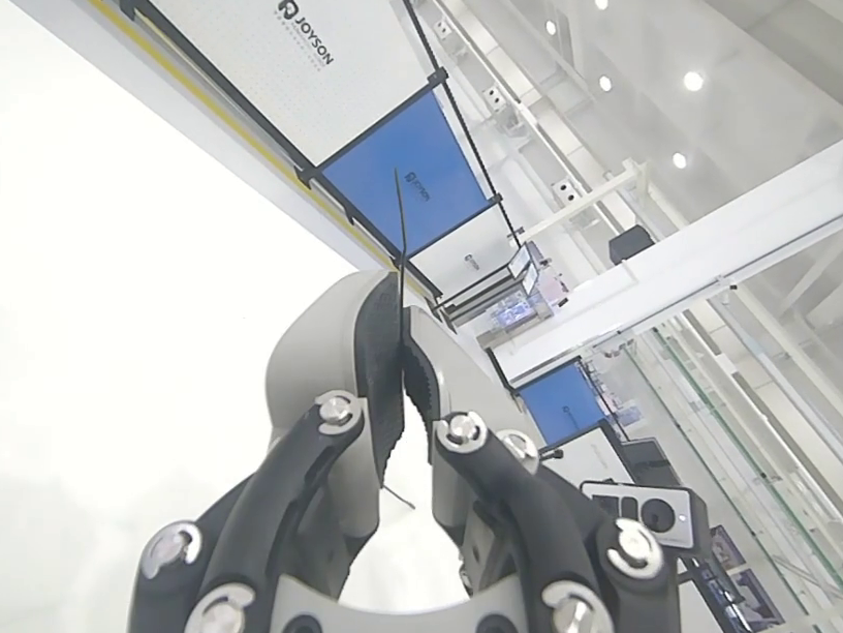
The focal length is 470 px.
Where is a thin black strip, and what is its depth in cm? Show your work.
Pixel: (436, 78)
Edge pixels: (321, 170), (446, 72)
Size in the image = √((446 − 321)² + (170 − 72)²) = 159 px
Actual size ≈ 83.6 cm
Distance from the camera = focal length × actual size ÷ size in the image = 470 × 83.6 ÷ 159 = 247.1 cm
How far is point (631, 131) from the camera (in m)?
4.998
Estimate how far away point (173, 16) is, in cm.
180.4
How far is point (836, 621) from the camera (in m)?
3.966
